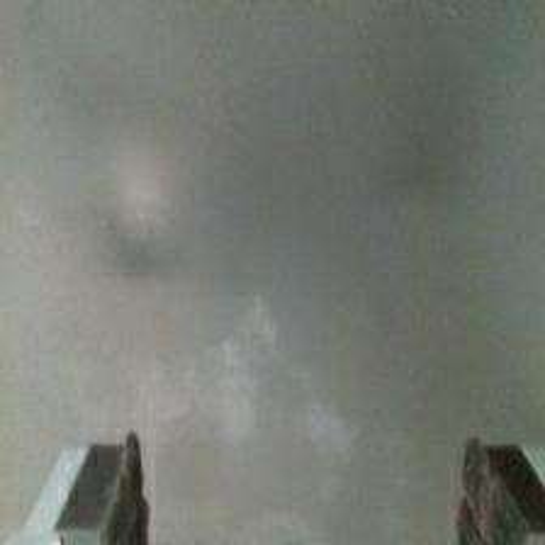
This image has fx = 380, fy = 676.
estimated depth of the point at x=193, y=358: 10.6 cm
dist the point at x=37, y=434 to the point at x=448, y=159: 11.9 cm
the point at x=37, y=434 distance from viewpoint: 10.7 cm
